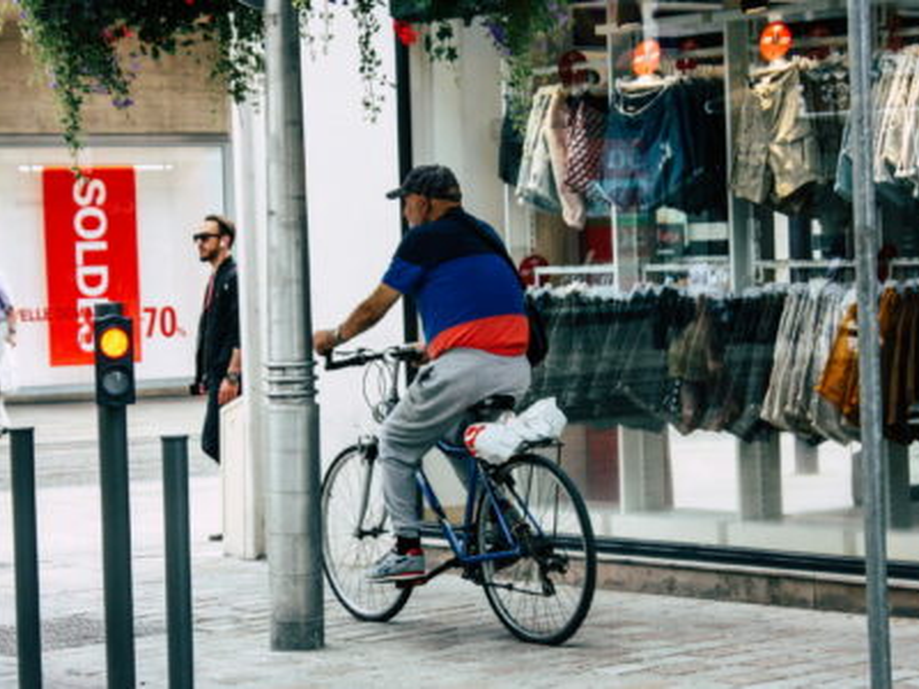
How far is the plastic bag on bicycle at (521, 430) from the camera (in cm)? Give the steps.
Opposite edges: (468, 451), (564, 415)
True size ≈ 38.6 cm
Size in the image = √((564 − 468)² + (451 − 415)²) = 103 px
Focal length ≈ 4450 px
Distance from the camera = focal length × true size ÷ size in the image = 4450 × 38.6 ÷ 103 = 1667.7 cm
